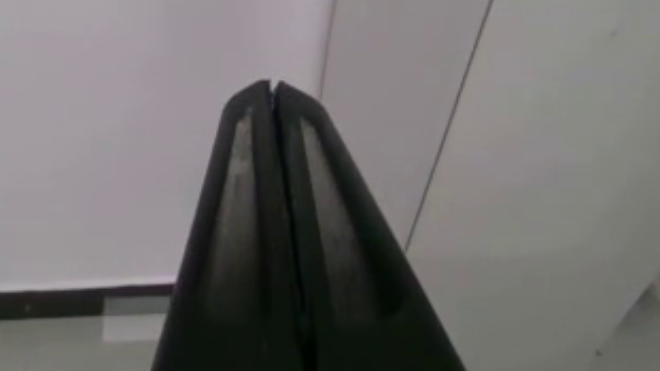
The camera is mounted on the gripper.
Is it the case that the cabinet at 559,149 is closer to the camera than pixel 45,242?
=> Yes.
I want to know how far the cabinet at 559,149 is from pixel 162,5. Reply in plain English.
=> A straight line from the cabinet at 559,149 to pixel 162,5 would be 0.416 m long.
How far off is pixel 185,30 from whoever took this picture? Reply in plain English.
=> By my estimate, pixel 185,30 is 0.739 m from the camera.
What distance is pixel 162,5 from the camera at? Reply in plain English.
=> Along the camera's viewing axis, pixel 162,5 is 0.709 m out.
What's the z-distance of pixel 582,185 from the camera? Reply in plain English.
=> The distance between the lens and pixel 582,185 is 0.571 m.
What's farther from the viewpoint: pixel 648,346 or pixel 533,124? Reply in plain English.
=> As for pixel 648,346 and pixel 533,124, the farther away is pixel 648,346.
Camera-to-pixel 552,217 range? Reply in plain English.
=> From the lens, pixel 552,217 is about 0.597 m away.
How far apart, point to point, are pixel 533,124 and pixel 45,242? Reply in plain English.
=> In the real scene, pixel 533,124 and pixel 45,242 are separated by 0.729 m, point to point.
